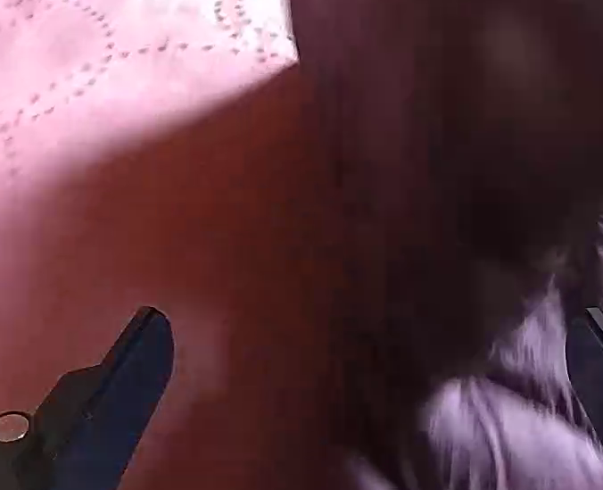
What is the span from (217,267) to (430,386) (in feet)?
0.26

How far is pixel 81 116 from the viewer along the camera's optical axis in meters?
0.21

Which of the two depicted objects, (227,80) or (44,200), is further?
(227,80)

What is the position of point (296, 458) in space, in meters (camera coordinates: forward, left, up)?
(0.144, 0.003, -0.059)

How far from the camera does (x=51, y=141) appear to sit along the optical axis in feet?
0.66

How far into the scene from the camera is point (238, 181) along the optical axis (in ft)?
0.65

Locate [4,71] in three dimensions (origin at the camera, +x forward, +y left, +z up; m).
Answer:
(0.224, 0.144, 0.076)

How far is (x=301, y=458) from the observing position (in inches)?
5.69

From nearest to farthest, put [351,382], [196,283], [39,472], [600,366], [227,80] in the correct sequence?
[39,472], [600,366], [351,382], [196,283], [227,80]

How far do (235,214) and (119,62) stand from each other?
4.01 inches

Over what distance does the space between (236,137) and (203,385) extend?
99mm

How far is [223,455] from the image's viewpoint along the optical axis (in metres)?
0.14

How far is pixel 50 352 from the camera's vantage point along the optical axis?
6.12 inches

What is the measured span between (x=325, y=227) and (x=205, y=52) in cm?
10.7

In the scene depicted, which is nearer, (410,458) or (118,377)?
(118,377)

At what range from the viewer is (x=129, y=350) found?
98 mm

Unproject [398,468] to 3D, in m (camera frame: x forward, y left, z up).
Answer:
(0.125, -0.022, -0.055)

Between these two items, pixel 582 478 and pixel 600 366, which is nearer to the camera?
pixel 600 366

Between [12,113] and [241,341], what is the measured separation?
0.14m

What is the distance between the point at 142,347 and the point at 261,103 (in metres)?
0.14

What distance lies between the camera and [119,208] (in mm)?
188

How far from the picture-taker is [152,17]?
25.0 centimetres

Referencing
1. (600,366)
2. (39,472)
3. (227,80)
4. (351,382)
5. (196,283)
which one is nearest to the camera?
(39,472)
